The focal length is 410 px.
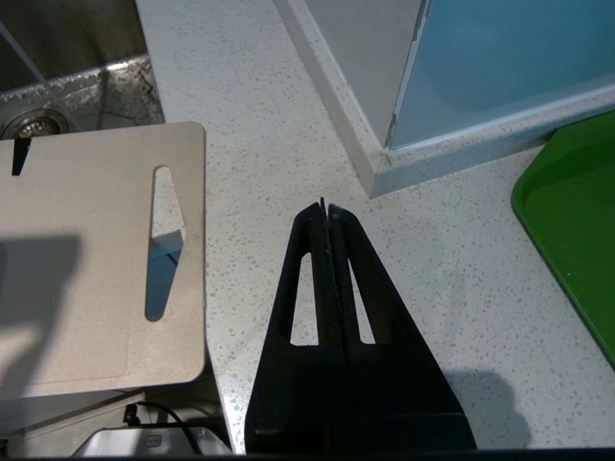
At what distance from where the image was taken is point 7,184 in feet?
1.213

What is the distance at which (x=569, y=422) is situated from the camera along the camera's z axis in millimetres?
301

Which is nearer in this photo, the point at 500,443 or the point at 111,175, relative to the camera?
the point at 500,443

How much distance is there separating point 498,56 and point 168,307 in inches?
12.51

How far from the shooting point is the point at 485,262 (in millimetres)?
353

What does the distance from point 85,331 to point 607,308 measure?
412 mm

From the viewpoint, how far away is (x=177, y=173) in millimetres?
386

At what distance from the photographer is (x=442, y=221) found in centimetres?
36.9

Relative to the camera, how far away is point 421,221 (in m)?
0.369

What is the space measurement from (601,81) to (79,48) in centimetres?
75.8

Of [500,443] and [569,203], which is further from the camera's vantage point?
[569,203]

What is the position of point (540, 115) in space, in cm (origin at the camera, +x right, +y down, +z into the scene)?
(21.0, -10.4, 38.3)

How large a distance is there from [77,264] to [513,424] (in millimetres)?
361

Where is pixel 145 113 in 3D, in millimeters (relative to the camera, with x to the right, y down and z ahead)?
(-270, -196, 684)

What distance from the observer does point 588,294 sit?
34.1cm

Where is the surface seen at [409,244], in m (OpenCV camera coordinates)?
(0.087, 0.012, 0.360)

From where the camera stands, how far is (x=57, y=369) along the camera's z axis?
0.309 meters

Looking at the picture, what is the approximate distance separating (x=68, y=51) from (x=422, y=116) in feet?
2.174

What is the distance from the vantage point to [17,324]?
32.1cm

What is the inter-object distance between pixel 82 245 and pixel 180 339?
0.122 metres
